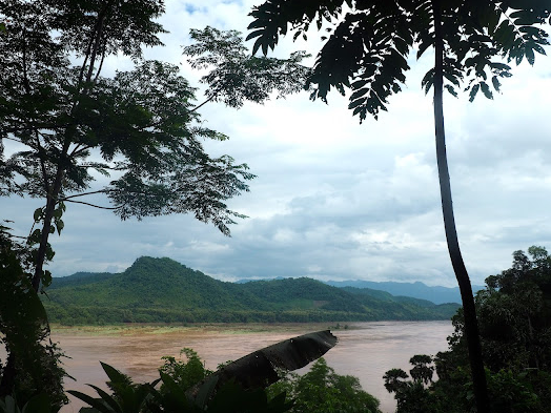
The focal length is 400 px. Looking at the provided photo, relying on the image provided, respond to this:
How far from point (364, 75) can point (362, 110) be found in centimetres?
29

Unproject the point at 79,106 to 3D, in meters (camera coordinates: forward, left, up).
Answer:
(5.63, 2.83, 1.44)

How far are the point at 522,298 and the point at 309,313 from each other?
57.1m

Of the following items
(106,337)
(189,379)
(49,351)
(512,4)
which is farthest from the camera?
(106,337)

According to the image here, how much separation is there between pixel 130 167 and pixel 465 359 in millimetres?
12050

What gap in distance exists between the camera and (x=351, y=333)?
54.8 metres

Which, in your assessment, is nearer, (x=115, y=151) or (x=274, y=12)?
(x=274, y=12)

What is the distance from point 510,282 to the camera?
57.2ft

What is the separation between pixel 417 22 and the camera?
289 cm

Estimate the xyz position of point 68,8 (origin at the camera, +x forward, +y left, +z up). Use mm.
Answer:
(8653, 4602, 4400)

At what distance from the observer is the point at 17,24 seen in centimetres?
798

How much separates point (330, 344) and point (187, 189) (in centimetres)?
745

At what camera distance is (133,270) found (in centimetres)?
7042

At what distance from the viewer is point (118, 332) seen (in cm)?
4566

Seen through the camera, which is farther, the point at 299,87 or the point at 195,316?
the point at 195,316

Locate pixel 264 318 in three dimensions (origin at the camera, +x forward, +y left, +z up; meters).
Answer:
(64.18, 1.83, -18.09)

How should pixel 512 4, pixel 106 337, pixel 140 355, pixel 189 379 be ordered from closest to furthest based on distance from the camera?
pixel 512 4
pixel 189 379
pixel 140 355
pixel 106 337

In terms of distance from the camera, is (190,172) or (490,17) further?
(190,172)

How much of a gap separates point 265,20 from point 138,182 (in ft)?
28.4

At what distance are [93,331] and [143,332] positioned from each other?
5.78 meters

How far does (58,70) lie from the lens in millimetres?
9939

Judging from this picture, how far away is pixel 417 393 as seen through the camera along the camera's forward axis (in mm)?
10420

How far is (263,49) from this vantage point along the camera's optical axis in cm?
297
